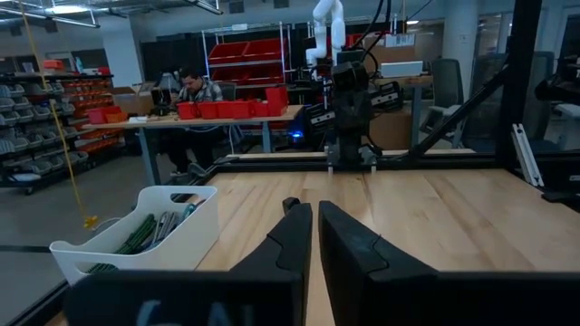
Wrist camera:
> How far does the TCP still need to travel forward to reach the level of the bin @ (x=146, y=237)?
Estimated 284 mm.
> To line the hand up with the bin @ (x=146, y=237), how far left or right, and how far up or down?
Jog 234 mm left and 200 mm down.
